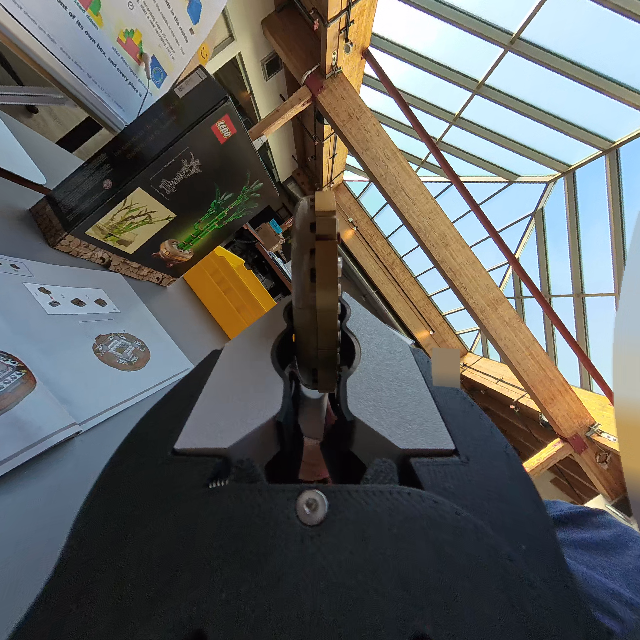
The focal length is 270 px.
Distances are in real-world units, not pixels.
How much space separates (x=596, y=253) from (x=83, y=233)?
7200 mm

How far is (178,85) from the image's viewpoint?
0.302 meters

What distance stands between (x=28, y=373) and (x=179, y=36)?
45.2cm

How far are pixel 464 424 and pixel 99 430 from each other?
0.272 m

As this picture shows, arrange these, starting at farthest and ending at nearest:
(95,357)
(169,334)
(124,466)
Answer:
1. (169,334)
2. (95,357)
3. (124,466)

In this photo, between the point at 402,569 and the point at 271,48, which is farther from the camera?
the point at 271,48

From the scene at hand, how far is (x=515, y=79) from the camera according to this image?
4068 mm

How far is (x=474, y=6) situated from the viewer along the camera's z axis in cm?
347.4

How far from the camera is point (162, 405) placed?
7.5cm

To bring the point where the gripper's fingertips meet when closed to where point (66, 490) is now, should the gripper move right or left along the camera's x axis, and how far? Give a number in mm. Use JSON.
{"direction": "left", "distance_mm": 165}

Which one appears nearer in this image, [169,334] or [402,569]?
[402,569]

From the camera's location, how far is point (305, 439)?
15.8cm

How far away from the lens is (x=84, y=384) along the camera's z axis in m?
0.230

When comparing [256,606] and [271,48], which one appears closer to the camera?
[256,606]

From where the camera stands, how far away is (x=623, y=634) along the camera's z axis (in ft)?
0.669

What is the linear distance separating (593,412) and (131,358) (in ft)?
23.216

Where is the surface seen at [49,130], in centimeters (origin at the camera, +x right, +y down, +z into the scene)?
(-213.5, -149.9, 212.0)

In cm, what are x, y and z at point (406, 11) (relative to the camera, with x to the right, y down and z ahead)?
(123.0, -440.7, 383.2)

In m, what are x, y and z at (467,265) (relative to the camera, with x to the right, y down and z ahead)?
(2.479, -0.908, 4.503)

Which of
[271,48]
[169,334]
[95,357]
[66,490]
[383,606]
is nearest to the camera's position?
[383,606]

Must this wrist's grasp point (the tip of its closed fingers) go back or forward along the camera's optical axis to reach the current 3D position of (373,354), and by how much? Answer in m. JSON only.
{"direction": "back", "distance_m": 0.061}

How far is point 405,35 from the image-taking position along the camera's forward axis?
417.1 centimetres

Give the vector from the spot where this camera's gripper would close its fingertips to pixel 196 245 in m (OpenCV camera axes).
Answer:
(-0.203, -0.109, 0.291)

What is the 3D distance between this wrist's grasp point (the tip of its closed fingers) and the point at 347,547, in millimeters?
120

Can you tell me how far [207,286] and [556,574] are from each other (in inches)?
24.20

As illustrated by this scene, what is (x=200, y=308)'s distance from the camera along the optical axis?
55.9 centimetres

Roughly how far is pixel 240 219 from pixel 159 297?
7.38 inches
